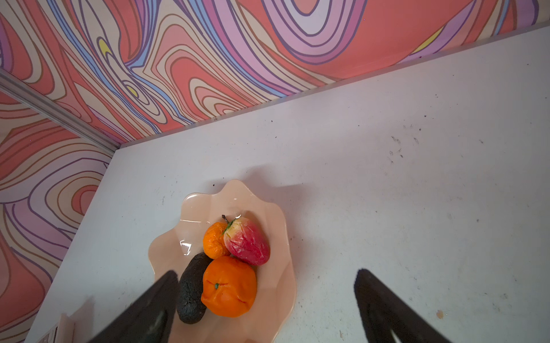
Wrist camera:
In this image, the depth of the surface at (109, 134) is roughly 67.5 cm.
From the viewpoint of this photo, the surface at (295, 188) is 34.9 cm away.
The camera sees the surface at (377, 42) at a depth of 38.1 cm.
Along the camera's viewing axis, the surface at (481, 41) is 35.5 cm out.
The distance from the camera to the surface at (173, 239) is 34.2 cm.
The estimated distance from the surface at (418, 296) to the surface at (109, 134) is 89.1 cm.
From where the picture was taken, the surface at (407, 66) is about 38.7 cm away.
